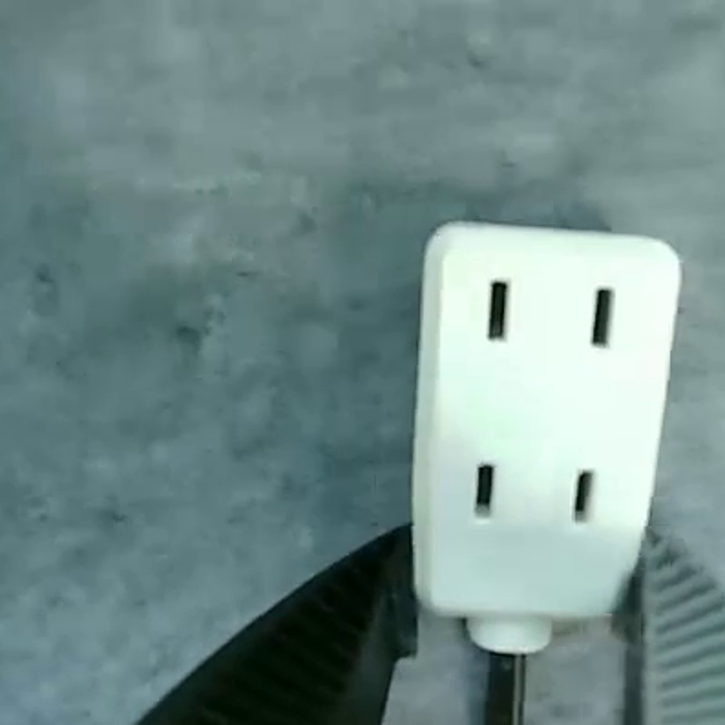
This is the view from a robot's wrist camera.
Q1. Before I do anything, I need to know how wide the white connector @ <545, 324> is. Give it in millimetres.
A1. It's about 31 mm across.

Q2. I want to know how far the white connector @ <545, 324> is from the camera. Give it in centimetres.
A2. The white connector @ <545, 324> sits about 9.9 cm away.

